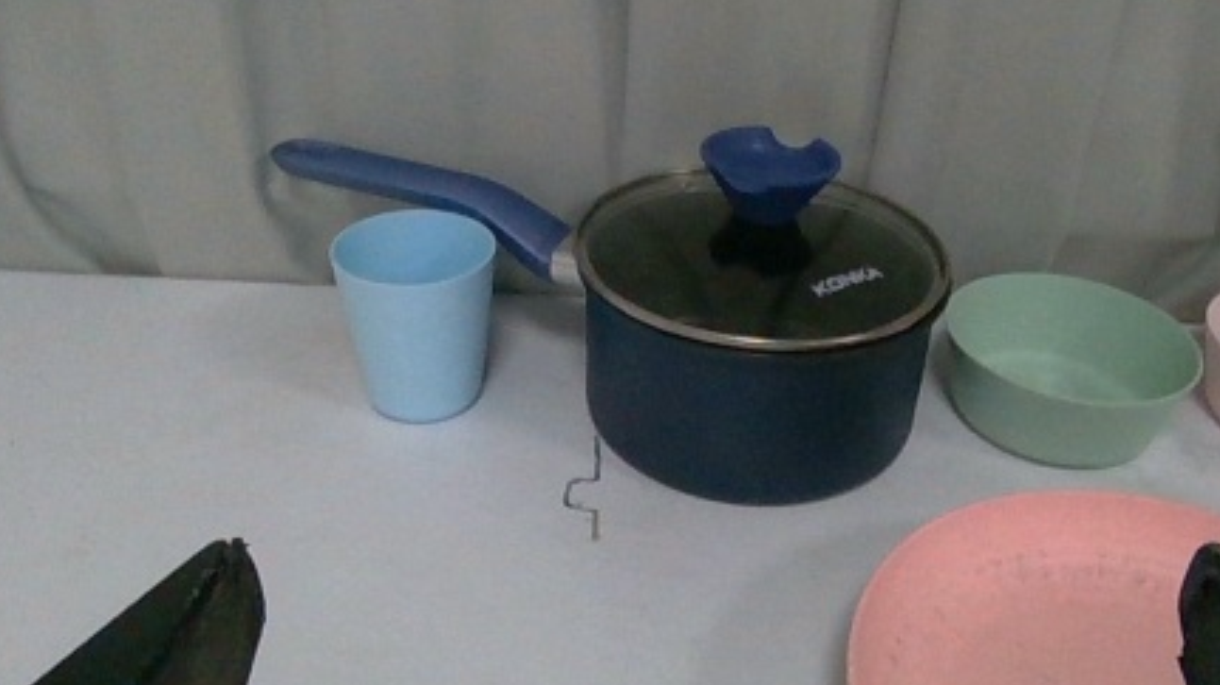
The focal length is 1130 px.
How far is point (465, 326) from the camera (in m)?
0.526
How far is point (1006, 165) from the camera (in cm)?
57.5
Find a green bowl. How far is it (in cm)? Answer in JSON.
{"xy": [1068, 369], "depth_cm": 59.3}
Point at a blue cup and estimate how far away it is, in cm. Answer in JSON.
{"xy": [434, 369], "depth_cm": 53.1}
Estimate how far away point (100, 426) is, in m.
0.546
